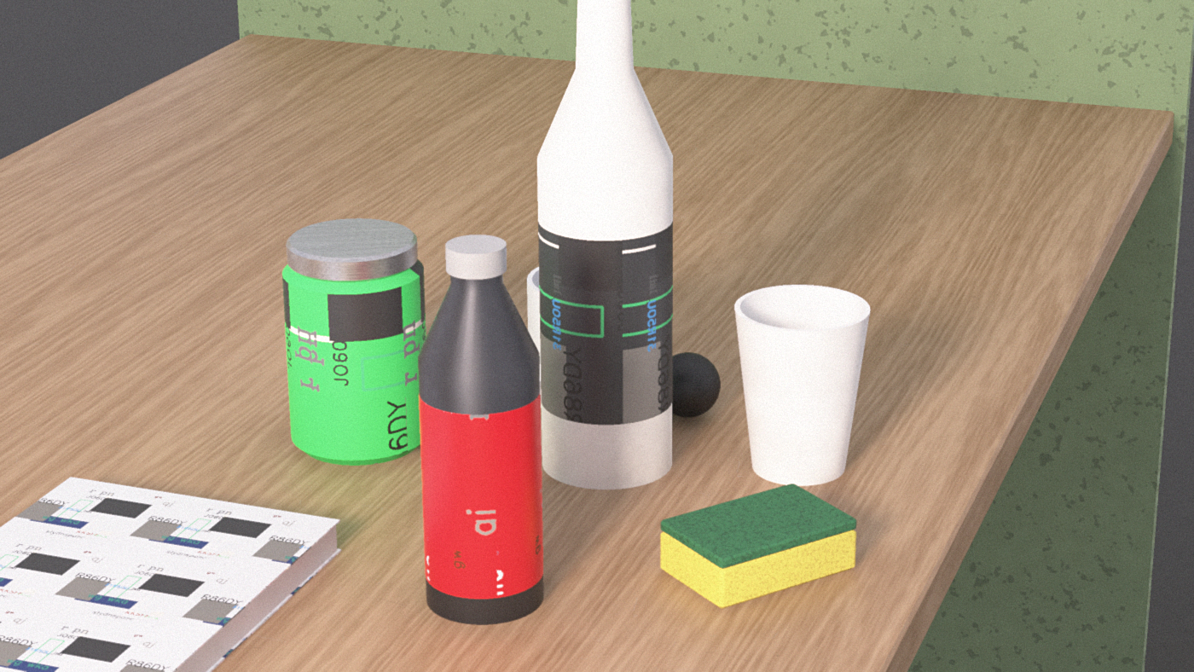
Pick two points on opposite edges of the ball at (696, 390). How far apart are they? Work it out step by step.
True size ≈ 3.8 cm
Edges: (696, 353), (696, 415)
Size in pixels = 415 − 353 = 62 px
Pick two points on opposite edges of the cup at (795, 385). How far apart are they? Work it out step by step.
True size ≈ 6.4 cm
Edges: (744, 385), (857, 385)
Size in pixels = 857 − 744 = 113 px
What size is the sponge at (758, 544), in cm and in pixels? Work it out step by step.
True size ≈ 10.3 cm
Edges: (666, 571), (854, 518)
Size in pixels = √((854 − 666)² + (571 − 518)²) = 195 px
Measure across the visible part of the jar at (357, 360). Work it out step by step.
True size ≈ 14.5 cm
Edges: (350, 218), (363, 464)
Size in pixels = √((363 − 350)² + (464 − 218)²) = 246 px
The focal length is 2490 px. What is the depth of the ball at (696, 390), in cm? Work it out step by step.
Distance = focal length × true size / size in pixels = 2490 × 3.8 / 62 = 152.6 cm
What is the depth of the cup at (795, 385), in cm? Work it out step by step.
Distance = focal length × true size / size in pixels = 2490 × 6.4 / 113 = 141.0 cm
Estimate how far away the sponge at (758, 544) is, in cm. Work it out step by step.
Distance = focal length × true size / size in pixels = 2490 × 10.3 / 195 = 131.5 cm
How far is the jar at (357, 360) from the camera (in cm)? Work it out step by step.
Distance = focal length × true size / size in pixels = 2490 × 14.5 / 246 = 146.8 cm
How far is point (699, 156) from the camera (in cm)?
203.6
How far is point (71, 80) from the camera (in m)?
5.010
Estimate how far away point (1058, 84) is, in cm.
217.8
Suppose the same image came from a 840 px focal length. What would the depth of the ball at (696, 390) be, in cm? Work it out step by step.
Distance = focal length × true size / size in pixels = 840 × 3.8 / 62 = 51.5 cm
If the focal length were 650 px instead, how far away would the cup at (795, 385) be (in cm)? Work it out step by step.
Distance = focal length × true size / size in pixels = 650 × 6.4 / 113 = 36.8 cm
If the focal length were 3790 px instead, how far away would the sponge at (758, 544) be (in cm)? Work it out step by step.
Distance = focal length × true size / size in pixels = 3790 × 10.3 / 195 = 200.2 cm
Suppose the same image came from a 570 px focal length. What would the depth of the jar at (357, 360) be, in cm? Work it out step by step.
Distance = focal length × true size / size in pixels = 570 × 14.5 / 246 = 33.6 cm
